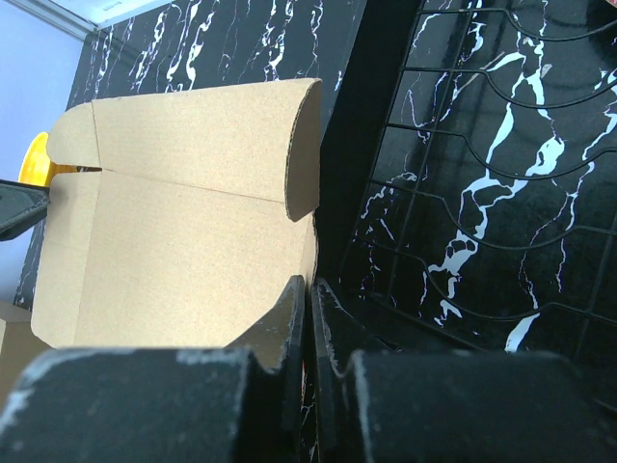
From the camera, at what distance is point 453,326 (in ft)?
0.69

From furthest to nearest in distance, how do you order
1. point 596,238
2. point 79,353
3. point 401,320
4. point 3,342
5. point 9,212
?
point 3,342 → point 9,212 → point 401,320 → point 596,238 → point 79,353

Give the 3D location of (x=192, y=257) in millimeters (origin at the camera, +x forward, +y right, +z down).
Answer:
(230, -73, 13)

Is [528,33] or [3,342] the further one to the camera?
[3,342]

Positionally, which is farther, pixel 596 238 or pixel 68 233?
pixel 68 233

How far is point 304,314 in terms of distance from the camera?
0.11 metres

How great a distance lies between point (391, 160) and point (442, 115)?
42mm

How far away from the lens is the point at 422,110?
9.59 inches

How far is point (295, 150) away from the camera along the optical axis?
0.17m

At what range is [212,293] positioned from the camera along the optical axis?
0.715 ft

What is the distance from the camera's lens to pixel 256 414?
42mm

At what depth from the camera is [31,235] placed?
0.66m

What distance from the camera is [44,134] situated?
545mm

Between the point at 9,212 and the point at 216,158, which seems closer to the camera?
the point at 216,158

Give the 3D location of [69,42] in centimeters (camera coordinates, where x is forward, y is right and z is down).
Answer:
(66.6, -43.2, -34.4)

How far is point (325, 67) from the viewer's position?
0.990ft

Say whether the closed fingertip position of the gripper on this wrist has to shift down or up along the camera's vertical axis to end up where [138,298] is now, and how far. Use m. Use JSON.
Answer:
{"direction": "down", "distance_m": 0.026}

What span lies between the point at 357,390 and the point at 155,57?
1.818 feet

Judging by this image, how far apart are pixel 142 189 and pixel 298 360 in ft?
0.77

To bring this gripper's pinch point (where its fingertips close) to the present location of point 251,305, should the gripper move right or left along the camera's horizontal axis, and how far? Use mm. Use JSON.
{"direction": "left", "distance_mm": 30}

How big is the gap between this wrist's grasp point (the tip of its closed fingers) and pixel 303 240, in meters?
0.04

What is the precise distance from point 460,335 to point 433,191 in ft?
0.28

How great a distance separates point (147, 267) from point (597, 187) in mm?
269

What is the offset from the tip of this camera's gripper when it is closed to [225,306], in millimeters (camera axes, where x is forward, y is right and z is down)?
(62, -47, 20)

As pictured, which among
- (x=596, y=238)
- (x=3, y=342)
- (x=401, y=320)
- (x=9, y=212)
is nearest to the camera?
(x=596, y=238)

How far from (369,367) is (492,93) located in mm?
232

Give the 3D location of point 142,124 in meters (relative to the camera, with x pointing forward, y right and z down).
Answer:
(0.264, -0.120, -0.078)
